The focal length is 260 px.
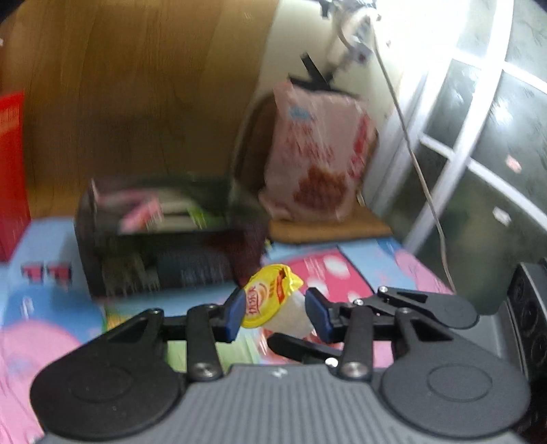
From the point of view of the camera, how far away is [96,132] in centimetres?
27.1

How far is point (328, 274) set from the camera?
358 millimetres

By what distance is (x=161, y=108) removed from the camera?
0.303m

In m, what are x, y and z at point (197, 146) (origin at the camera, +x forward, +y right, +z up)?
(0.379, -0.132, 0.142)

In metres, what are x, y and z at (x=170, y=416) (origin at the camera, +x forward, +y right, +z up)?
(0.041, -0.024, -0.040)

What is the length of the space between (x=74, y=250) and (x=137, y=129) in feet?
0.626

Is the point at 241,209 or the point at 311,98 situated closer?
the point at 241,209

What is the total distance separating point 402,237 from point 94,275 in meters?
0.663

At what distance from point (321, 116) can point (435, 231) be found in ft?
1.243

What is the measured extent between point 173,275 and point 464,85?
2.358ft

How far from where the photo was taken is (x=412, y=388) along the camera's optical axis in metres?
0.047

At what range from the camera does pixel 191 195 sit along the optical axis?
1.089 feet

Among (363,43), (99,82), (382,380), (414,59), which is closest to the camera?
(382,380)

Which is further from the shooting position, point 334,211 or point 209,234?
point 334,211

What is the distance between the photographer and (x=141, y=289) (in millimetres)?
227

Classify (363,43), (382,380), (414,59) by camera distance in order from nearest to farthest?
(382,380)
(363,43)
(414,59)

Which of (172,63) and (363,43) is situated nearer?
(172,63)

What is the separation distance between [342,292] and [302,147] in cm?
23.4

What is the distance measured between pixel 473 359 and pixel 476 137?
1.873 feet

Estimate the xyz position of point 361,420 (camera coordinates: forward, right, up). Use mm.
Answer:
(41, 17, -39)

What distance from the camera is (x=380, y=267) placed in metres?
0.412

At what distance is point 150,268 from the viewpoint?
220 mm

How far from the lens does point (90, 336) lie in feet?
0.560
